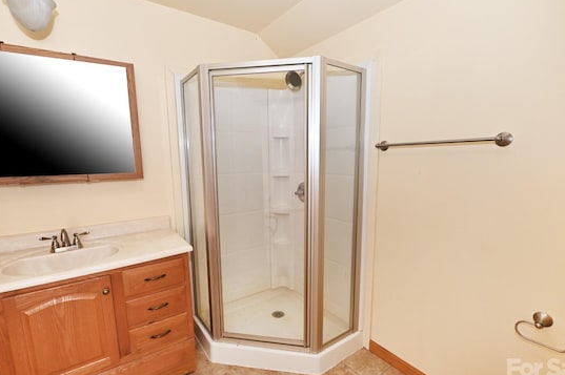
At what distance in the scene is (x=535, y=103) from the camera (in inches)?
42.9

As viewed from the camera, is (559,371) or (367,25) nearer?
(559,371)

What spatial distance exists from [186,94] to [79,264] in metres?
1.22

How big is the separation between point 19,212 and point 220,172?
110cm

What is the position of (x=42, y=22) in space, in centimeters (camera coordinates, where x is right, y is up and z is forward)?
(-118, 81, 136)

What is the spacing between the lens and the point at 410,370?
159 centimetres

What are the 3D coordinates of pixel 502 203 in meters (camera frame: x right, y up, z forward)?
(0.95, -0.07, 1.20)

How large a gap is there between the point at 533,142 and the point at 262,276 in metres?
1.97

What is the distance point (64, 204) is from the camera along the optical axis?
5.17 feet

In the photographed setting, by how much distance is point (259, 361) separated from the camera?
1670mm

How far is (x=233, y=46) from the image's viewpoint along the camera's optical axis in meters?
2.11

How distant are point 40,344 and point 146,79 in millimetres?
1527

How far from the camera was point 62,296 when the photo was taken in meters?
1.20

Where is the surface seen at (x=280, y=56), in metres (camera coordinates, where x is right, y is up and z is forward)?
(-0.02, 1.08, 2.30)

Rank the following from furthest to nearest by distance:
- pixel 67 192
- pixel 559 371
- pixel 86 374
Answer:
pixel 67 192 > pixel 86 374 > pixel 559 371

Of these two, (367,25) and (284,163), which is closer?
(367,25)

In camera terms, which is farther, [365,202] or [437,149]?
[365,202]

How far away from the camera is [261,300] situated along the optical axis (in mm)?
2256

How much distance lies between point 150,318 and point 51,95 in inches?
52.2

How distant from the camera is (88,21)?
5.18ft

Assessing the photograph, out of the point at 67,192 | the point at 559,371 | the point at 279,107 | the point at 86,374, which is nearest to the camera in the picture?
the point at 559,371

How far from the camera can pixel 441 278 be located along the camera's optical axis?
1.44 m

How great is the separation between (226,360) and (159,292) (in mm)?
674
